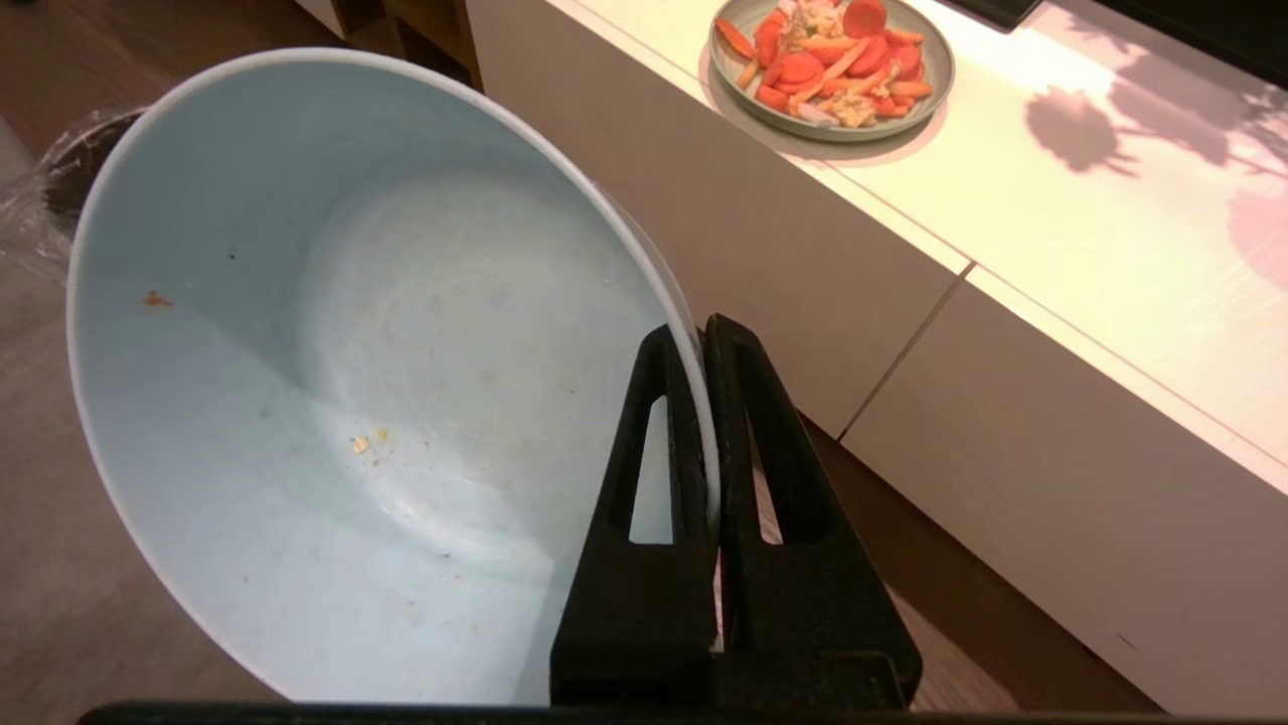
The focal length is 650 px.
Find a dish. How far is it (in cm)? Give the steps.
Position in the image: (833, 66)
Endpoints: (717, 70), (953, 70)
Apparent size = 953 - 717 = 236 px
Actual size ≈ 18.9 cm
Depth = focal length · actual size / apparent size = 650 · 18.9 / 236 = 52.1 cm
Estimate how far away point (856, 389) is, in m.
0.620
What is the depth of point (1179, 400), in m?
0.406
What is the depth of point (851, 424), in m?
0.670
